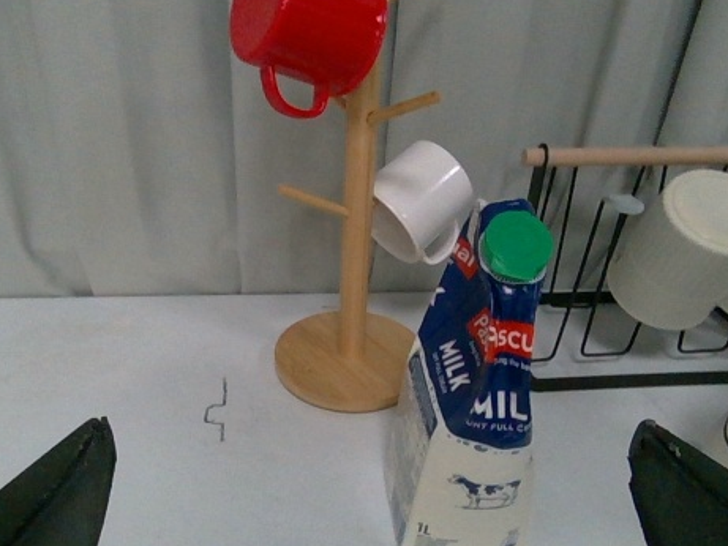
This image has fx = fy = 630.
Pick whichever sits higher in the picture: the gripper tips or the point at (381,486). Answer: the gripper tips
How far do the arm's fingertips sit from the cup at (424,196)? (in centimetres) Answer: 36.6
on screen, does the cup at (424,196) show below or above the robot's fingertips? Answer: above
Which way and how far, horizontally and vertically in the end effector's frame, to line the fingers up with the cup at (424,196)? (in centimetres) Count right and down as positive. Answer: (7.7, 9.6)
